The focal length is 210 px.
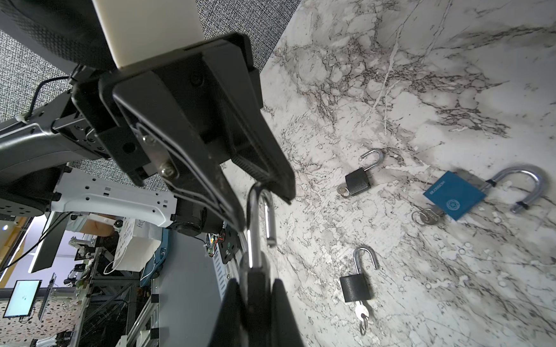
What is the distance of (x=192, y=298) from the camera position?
1.901 ft

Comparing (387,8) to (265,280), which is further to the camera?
(387,8)

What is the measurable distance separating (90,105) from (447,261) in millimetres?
322

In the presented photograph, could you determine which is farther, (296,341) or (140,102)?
(140,102)

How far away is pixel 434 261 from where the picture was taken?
0.243 m

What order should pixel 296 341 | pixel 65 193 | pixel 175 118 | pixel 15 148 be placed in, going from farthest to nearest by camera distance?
pixel 65 193 > pixel 15 148 > pixel 175 118 > pixel 296 341

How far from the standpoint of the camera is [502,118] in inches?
9.32

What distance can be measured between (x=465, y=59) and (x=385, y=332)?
0.314 m

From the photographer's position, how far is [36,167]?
0.790ft

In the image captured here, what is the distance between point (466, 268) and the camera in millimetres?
226

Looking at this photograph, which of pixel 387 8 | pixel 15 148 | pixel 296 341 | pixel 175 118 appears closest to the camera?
pixel 296 341

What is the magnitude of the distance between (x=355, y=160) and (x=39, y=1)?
351 millimetres

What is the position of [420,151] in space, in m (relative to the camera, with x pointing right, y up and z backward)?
(0.175, 0.026, -0.280)

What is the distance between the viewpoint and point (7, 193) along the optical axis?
10.36 inches

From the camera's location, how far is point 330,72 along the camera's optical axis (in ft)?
1.401

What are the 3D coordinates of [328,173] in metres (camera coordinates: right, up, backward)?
(0.083, 0.000, -0.371)

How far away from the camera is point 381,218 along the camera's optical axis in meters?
0.292

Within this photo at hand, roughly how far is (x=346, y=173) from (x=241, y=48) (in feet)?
0.854

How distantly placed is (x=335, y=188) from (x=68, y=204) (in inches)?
17.24

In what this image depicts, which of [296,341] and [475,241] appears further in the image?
[475,241]

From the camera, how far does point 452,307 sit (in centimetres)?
22.6

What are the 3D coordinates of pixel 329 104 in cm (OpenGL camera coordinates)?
(9.5, 12.2, -40.9)

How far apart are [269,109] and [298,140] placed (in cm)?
15.5
